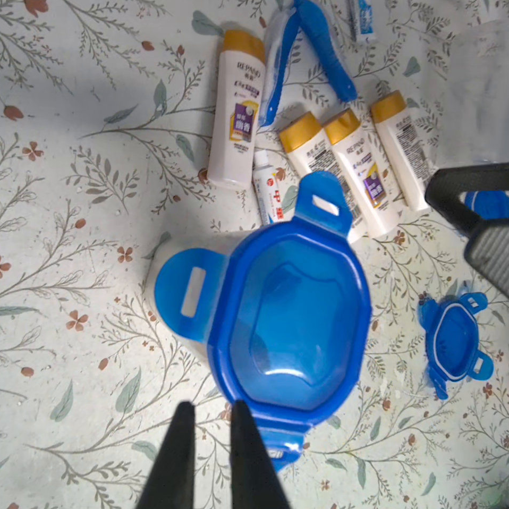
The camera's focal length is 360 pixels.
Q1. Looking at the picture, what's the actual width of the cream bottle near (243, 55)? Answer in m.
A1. 0.034 meters, roughly.

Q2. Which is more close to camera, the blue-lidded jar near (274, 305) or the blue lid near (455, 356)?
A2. That's the blue-lidded jar.

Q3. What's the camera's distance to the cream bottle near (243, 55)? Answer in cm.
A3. Roughly 28.5 centimeters.

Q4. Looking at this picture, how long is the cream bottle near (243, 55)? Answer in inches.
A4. I'd put the cream bottle near (243, 55) at 4.7 inches.

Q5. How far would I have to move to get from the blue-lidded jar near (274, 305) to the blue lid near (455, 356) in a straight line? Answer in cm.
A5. Close to 39.6 centimeters.

